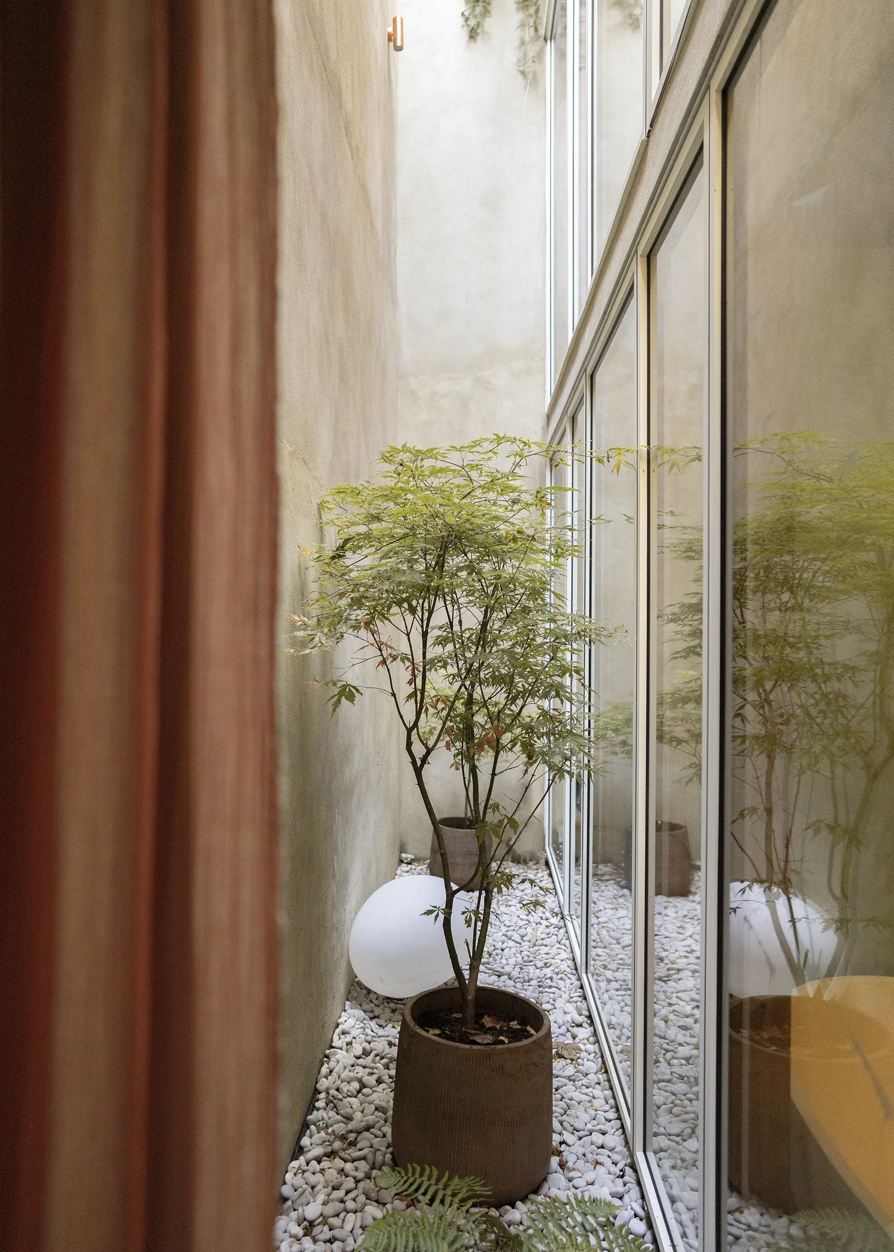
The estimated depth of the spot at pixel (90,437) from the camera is 0.9 m.
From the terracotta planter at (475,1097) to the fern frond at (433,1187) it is 0.2 m.
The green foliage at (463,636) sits 2.7 m from the camera.
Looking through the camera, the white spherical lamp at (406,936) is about 3.1 m away.
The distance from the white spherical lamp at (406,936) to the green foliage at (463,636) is 1.0 m.
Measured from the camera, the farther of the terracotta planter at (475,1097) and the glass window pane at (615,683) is the glass window pane.
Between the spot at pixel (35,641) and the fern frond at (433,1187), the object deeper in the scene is the fern frond at (433,1187).
